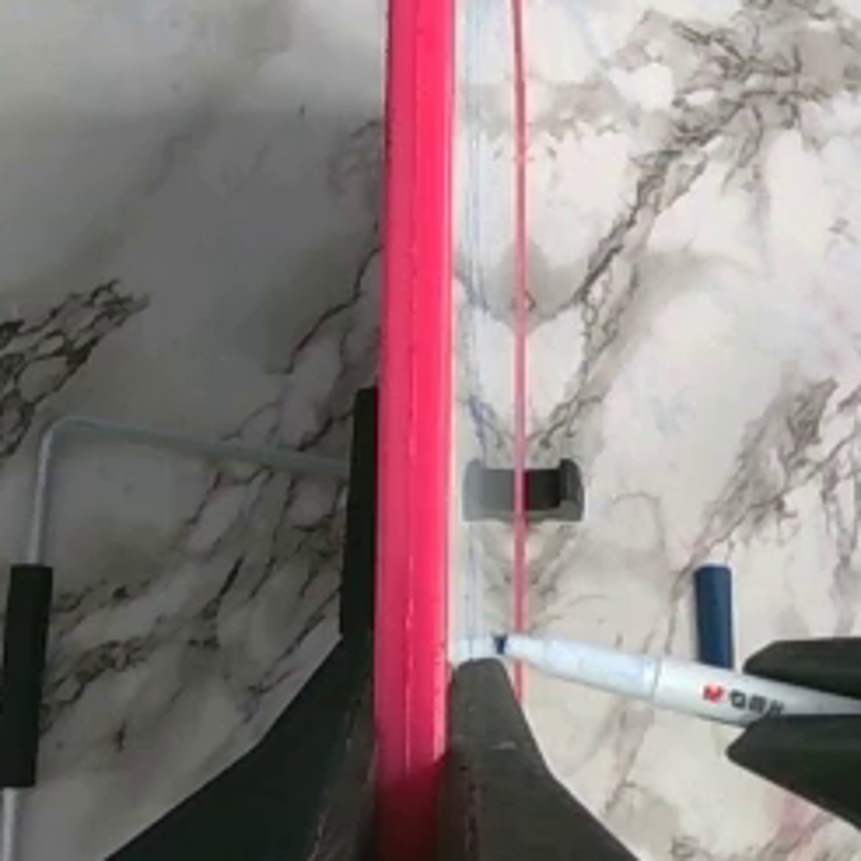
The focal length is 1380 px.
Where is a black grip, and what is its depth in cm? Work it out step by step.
Location: (26, 579)
Edges: (12, 790), (32, 563)
Span in pixels = √((32 - 12)² + (790 - 563)²) = 228 px
Real span ≈ 5.4 cm
Distance from the camera = focal length × real span / span in pixels = 1380 × 5.4 / 228 = 32.7 cm
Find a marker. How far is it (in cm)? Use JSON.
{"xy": [719, 694], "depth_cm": 25.5}
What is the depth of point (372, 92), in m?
0.42
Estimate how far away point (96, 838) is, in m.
0.34
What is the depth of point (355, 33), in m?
0.42
